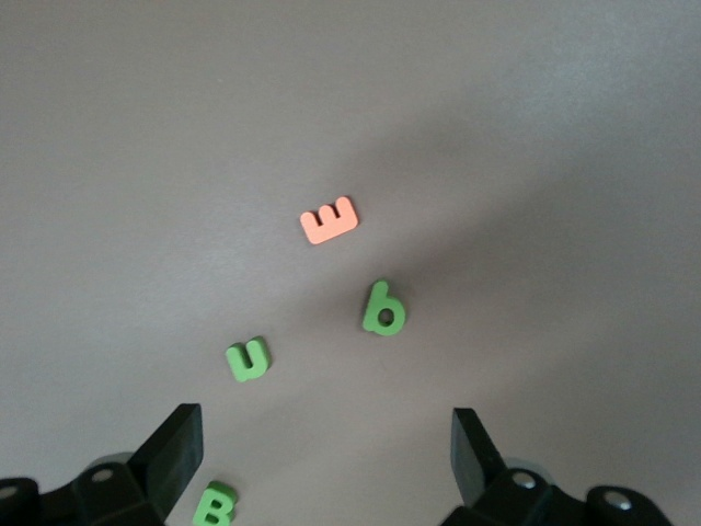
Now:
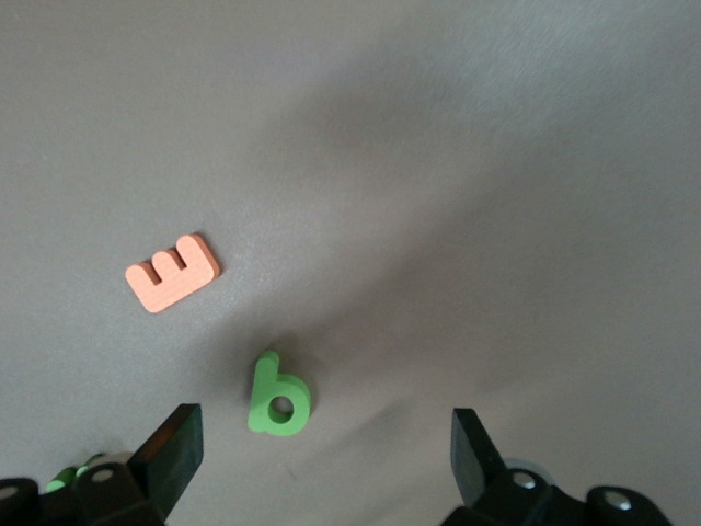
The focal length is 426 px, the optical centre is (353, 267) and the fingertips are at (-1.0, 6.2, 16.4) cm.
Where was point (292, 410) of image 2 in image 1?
[393, 319]
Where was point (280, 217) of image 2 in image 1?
[401, 191]
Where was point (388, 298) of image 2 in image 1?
[464, 254]
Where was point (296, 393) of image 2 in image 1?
[397, 308]
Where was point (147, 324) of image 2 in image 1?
[309, 252]
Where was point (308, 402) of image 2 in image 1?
[404, 315]
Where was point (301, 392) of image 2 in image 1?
[401, 307]
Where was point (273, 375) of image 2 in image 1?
[384, 293]
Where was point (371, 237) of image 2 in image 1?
[458, 211]
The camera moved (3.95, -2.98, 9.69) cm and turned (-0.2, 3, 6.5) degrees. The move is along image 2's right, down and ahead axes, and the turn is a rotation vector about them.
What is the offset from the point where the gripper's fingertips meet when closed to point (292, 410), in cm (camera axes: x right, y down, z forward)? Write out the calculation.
In image 1: (393, 319)
Lens distortion: small
Without the rotation = (393, 319) rotated by (0.2, -3, -6.5) degrees = (376, 314)
Parallax in y = 314 − 410 = -96 px
Pixels from centre = 314 − 267 = 47 px
Depth = (focal length × move down − pixels from centre × move ahead) ÷ parallax = (426 × (-2.98) − 47 × 9.69) ÷ (-96) = (-1269.48 − 455.43) ÷ (-96) = -1724.91 ÷ (-96) = 18.0 cm
Right of the camera = (x − centre x) × depth ÷ focal length = (292 − 353) × 18.0 ÷ 426 = -2.6 cm
Down from the camera = (y − centre y) × depth ÷ focal length = (410 − 267) × 18.0 ÷ 426 = 6.0 cm
From the fingertips = (right, down, depth) − fingertips = (-2.6, 6.0, 18.0) − (-1.0, 6.2, 16.4) = (-1.6, -0.2, 1.6) cm
Is that point where the fingertips would close? maybe
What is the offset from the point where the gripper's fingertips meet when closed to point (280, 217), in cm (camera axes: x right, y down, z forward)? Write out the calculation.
In image 1: (401, 191)
Lens distortion: small
Without the rotation = (401, 191) rotated by (0.2, -3, -6.5) degrees = (370, 186)
Parallax in x = 370 − 280 = 90 px
Pixels from centre = 370 − 353 = 17 px
Depth = (focal length × move right − pixels from centre × move ahead) ÷ parallax = (426 × 3.95 − 17 × 9.69) ÷ 90 = (1682.7 − 164.73) ÷ 90 = 1517.97 ÷ 90 = 16.9 cm
Right of the camera = (x − centre x) × depth ÷ focal length = (280 − 353) × 16.9 ÷ 426 = -2.9 cm
Down from the camera = (y − centre y) × depth ÷ focal length = (217 − 267) × 16.9 ÷ 426 = -2.0 cm
From the fingertips = (right, down, depth) − fingertips = (-2.9, -2.0, 16.9) − (-1.0, 6.2, 16.4) = (-1.9, -8.2, 0.5) cm
Is that point where the fingertips would close? no
